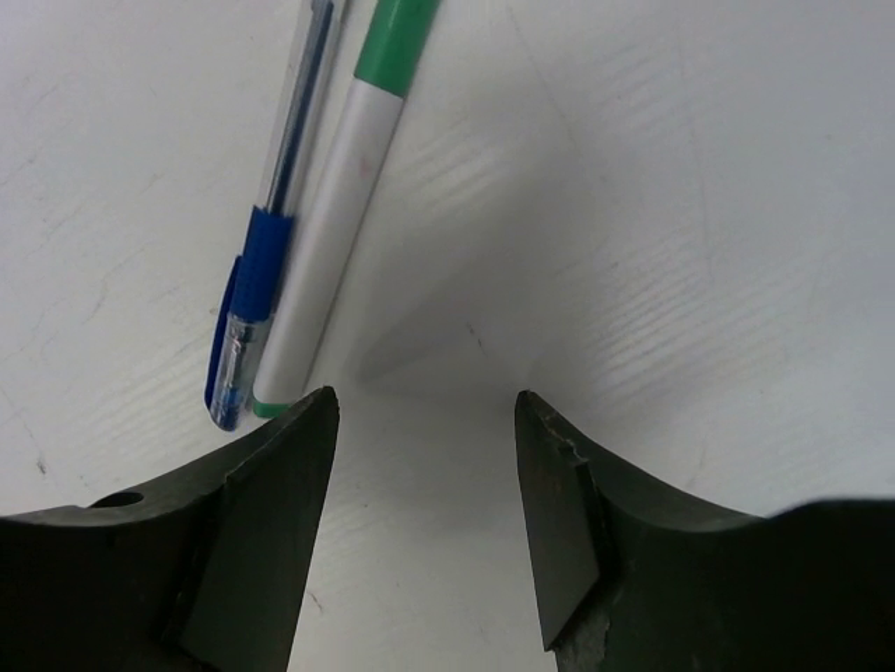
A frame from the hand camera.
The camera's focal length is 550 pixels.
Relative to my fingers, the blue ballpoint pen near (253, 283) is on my left.
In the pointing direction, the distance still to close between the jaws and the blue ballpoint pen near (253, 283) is 2 cm.
